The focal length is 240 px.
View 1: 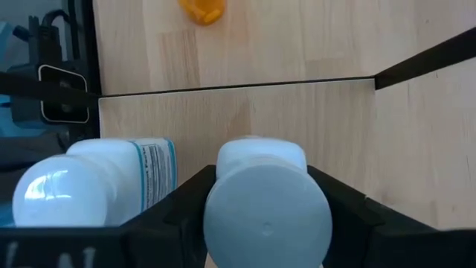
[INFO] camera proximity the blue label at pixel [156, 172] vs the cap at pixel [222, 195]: The cap
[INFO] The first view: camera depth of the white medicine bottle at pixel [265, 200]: 7 cm
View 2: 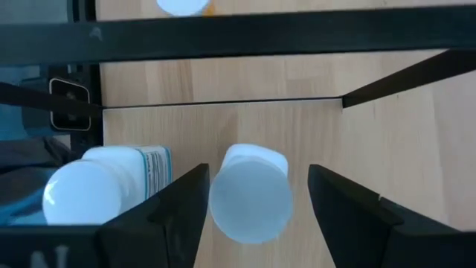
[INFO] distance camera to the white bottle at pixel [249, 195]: 11 cm
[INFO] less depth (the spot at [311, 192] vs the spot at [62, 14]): The spot at [311, 192]
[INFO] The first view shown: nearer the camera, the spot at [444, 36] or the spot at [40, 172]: The spot at [40, 172]
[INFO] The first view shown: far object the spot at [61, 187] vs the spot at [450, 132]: The spot at [450, 132]
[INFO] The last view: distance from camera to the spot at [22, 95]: 13 cm
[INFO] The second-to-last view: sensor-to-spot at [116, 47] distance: 23 cm
